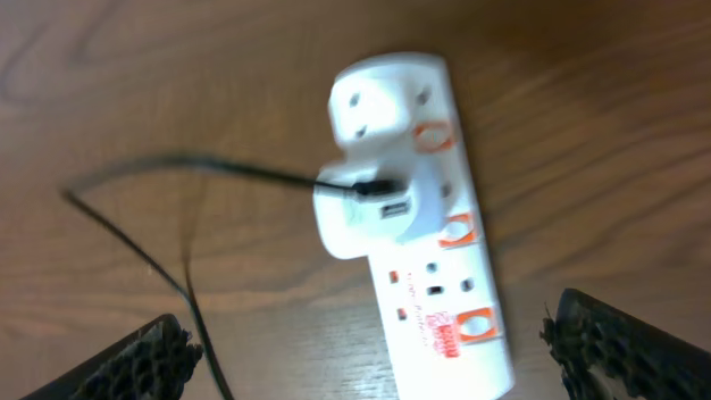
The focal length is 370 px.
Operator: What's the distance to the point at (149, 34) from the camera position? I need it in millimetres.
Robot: 301 mm
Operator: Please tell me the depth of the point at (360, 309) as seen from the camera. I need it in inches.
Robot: 9.7 in
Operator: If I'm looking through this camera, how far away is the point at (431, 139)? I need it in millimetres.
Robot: 207 mm
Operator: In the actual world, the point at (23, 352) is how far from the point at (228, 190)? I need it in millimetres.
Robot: 295 mm
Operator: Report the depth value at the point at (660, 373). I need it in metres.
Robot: 0.060 m
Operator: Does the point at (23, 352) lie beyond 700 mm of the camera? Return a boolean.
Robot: False
